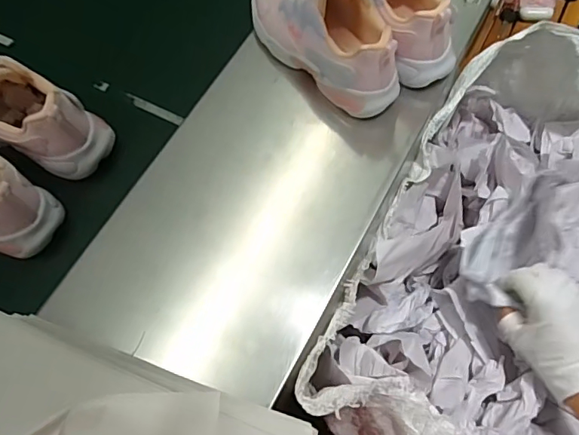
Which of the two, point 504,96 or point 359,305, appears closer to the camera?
point 359,305

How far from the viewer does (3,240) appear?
0.514 metres

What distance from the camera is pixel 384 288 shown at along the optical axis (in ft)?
1.746

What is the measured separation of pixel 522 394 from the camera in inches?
16.97

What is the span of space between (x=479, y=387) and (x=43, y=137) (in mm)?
497

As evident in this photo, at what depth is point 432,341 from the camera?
1.791 feet

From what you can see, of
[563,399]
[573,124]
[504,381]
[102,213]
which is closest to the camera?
[563,399]

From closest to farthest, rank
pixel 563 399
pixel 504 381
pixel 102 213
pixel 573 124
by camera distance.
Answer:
pixel 563 399 < pixel 504 381 < pixel 102 213 < pixel 573 124

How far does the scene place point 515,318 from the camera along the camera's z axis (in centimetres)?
44.5

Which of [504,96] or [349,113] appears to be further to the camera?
[504,96]

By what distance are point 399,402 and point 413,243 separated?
6.81 inches

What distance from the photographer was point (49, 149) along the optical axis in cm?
53.6

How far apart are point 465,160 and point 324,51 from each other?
225mm

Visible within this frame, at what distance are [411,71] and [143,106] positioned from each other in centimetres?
31.3

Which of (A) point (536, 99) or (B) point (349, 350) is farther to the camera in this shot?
(A) point (536, 99)

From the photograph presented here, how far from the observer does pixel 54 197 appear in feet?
1.795

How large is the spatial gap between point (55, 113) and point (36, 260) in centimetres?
15.1

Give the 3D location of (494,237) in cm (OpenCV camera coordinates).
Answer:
(20.8, 2.0, 47.5)

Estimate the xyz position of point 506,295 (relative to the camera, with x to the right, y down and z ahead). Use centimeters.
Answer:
(21.1, 7.6, 45.3)

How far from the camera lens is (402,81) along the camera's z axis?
0.531m

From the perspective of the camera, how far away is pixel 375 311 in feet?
1.740

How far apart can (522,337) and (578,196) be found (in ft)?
0.499

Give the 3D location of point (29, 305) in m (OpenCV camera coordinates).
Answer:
(-0.241, 0.084, 0.500)
